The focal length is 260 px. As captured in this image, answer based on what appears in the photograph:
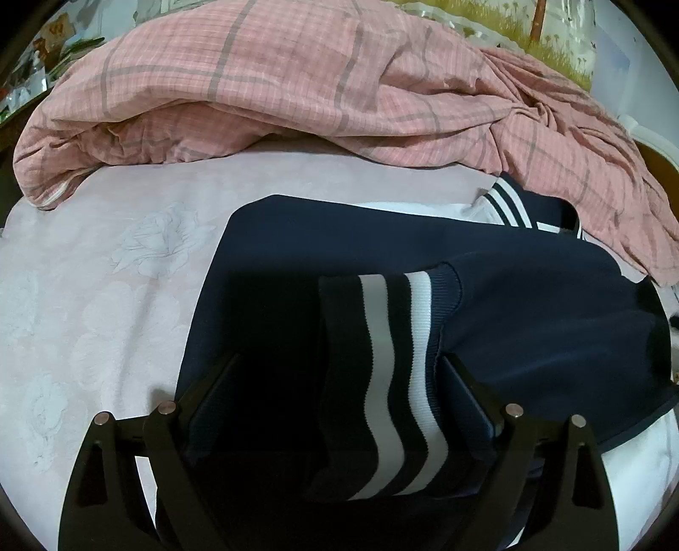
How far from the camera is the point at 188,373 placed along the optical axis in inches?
3.81

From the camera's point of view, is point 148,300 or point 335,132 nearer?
point 148,300

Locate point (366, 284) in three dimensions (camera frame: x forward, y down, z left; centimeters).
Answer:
(10.3, 0.1, -1.2)

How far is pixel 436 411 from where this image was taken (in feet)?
0.278

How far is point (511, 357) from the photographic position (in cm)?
10.5

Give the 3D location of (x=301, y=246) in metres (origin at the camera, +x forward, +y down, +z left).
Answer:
(0.129, -0.018, 0.018)

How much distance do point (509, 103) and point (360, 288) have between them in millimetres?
400

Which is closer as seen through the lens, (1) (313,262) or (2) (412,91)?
(1) (313,262)

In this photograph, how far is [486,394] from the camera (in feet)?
0.237

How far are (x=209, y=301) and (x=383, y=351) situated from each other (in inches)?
3.29

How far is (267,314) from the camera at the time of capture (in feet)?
0.365

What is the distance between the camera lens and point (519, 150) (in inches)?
10.27

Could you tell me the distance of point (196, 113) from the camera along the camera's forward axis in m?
0.181

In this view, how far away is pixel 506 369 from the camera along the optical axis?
4.01 inches

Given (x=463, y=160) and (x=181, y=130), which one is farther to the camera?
(x=463, y=160)

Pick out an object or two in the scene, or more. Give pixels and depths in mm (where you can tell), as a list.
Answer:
- navy garment (531, 305)
- pale pink floral sheet (106, 276)
- rumpled pink plaid quilt (340, 85): 187 mm

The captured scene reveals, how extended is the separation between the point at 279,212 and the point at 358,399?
103mm

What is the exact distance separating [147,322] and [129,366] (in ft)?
0.088
